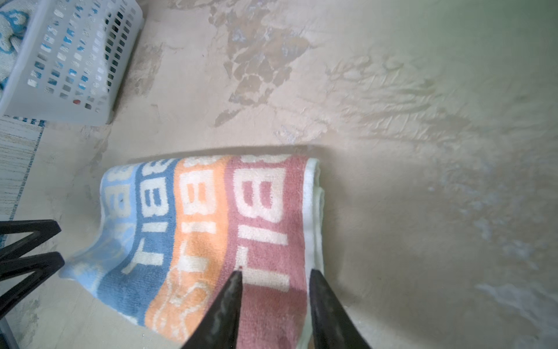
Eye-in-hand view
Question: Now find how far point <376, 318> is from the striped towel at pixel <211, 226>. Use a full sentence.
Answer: The distance of the striped towel at pixel <211, 226> from point <376, 318> is about 129 mm.

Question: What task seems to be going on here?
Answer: A striped towel seems to be being folded or straightened out by robot grippers.

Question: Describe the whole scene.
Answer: A towel with blue, orange and dark red stripes and pale lettering lies on a plain greyish-beige surface. Black gripper fingers reach in from the bottom, and another black gripper is at the left edge by the towel. A white plastic basket with holes in its side, holding something blue and white, is in the top left corner.

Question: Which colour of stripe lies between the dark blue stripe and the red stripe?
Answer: Orange

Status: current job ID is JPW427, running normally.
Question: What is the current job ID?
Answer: The current job ID is JPW427.

